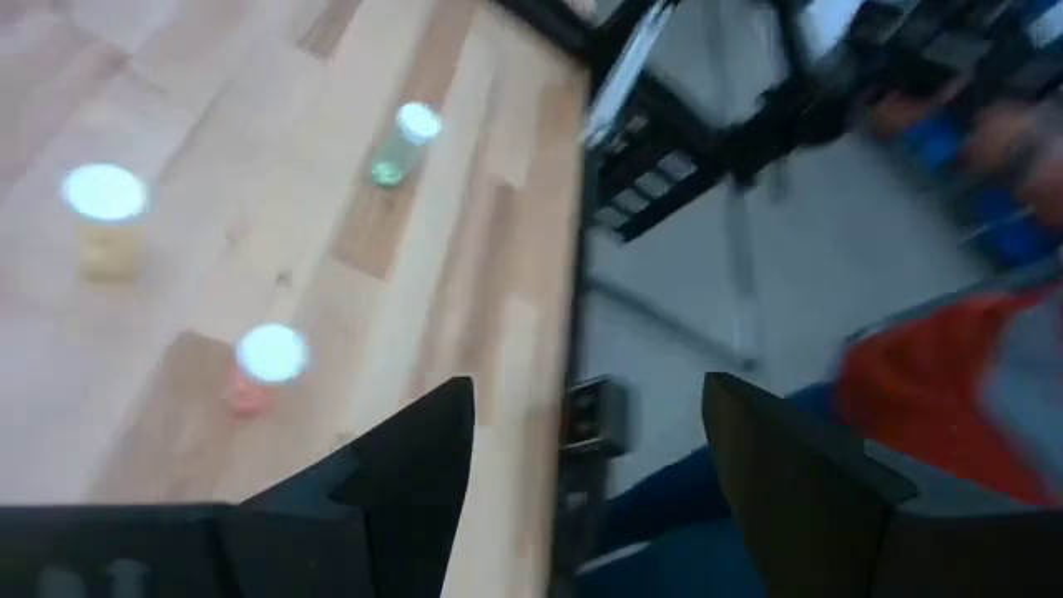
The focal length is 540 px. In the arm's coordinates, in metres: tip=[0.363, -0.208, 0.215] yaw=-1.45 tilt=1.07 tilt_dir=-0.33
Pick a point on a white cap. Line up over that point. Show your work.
White cap: at (105, 193)
Spot straight below the gripper: (272, 536)
Error right in the image ≈ -0.110 m
Error up in the image ≈ 0.111 m
Image right, in the arm's axes = (cos(yaw), sin(yaw)) = (cos(-1.45), sin(-1.45)) = (0.121, -0.993)
Image up, in the arm's axes = (-sin(yaw), cos(yaw)) = (0.993, 0.121)
Move = error right × image right + error up × image up = -0.110 × (0.121, -0.993) + 0.111 × (0.993, 0.121) = (0.097, 0.123) m
Target = tip + move = (0.363, -0.208) + (0.097, 0.123) = (0.460, -0.085) m
Length of the move = √(0.097² + 0.123²) = 0.157 m
Lined up already (within 0.02 m)? 0.157 ≥ 0.02, so no
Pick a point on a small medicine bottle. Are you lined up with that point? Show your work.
Small medicine bottle: at (271, 348)
Spot straight below the gripper: (272, 536)
Error right in the image ≈ -0.033 m
Error up in the image ≈ 0.065 m
Image right, in the arm's axes = (cos(yaw), sin(yaw)) = (cos(-1.45), sin(-1.45)) = (0.121, -0.993)
Image up, in the arm's axes = (-sin(yaw), cos(yaw)) = (0.993, 0.121)
Move = error right × image right + error up × image up = -0.033 × (0.121, -0.993) + 0.065 × (0.993, 0.121) = (0.061, 0.041) m
Target = tip + move = (0.363, -0.208) + (0.061, 0.041) = (0.424, -0.167) m
Length of the move = √(0.061² + 0.041²) = 0.073 m
Lined up (within 0.02 m)? 0.073 ≥ 0.02, so no
